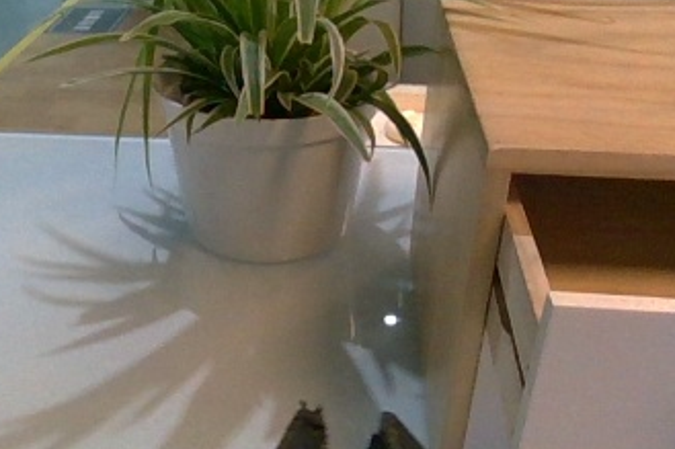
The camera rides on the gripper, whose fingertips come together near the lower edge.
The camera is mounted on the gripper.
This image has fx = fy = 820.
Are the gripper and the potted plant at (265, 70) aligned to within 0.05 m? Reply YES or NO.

NO

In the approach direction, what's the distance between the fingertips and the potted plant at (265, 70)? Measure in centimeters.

41.3 cm

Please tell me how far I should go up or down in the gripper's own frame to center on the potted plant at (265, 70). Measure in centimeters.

down: 7.6 cm

